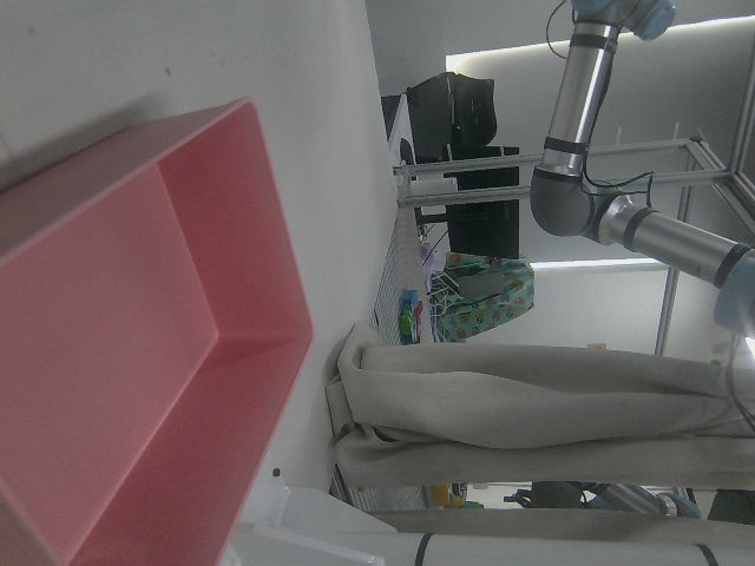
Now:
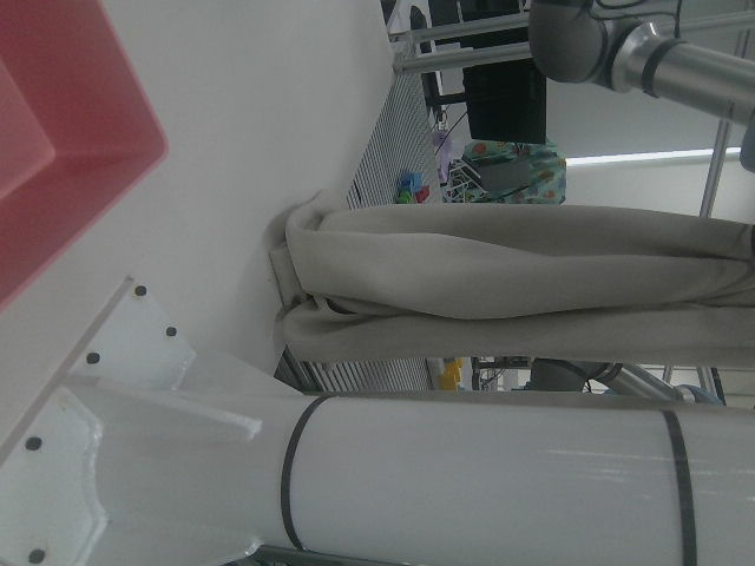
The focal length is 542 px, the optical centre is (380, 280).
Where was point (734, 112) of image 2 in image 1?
[701, 272]
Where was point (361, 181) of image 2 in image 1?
[378, 305]
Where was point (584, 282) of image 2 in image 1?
[598, 416]
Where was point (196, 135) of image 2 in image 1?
hidden
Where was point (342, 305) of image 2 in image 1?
[387, 434]
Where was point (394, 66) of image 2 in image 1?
[398, 201]
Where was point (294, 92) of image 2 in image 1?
[340, 244]
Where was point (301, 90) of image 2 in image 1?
[344, 241]
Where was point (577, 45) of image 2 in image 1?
[570, 211]
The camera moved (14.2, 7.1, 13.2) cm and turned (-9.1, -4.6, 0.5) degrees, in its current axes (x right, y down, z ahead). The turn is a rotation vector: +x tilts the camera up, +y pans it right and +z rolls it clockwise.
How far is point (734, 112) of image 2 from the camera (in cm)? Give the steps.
Match in image 1: (701, 272)
Lens distortion: small
With the camera's turn undone = (701, 272) rotated by (9.1, 4.6, -0.5) degrees = (768, 179)
Disparity in y = 179 - 112 = 67 px
Pixels from centre = 179 - 280 = -101 px
Depth = (focal length * move down - pixels from centre * move ahead) / disparity = (542 * 7.1 - (-101) * 13.2) / 67 = (3848.2 - (-1333.2)) / 67 = 5181.4 / 67 = 77.3 cm
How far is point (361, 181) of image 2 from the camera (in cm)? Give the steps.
Match in image 1: (378, 305)
Lens distortion: small
With the camera's turn undone = (378, 305) rotated by (9.1, 4.6, -0.5) degrees = (422, 218)
Disparity in x = 422 - 361 = 61 px
Pixels from centre = 422 - 380 = 42 px
Depth = (focal length * move right - pixels from centre * move ahead) / disparity = (542 * 14.2 - 42 * 13.2) / 61 = (7696.4 - 554.4) / 61 = 7142 / 61 = 117.1 cm
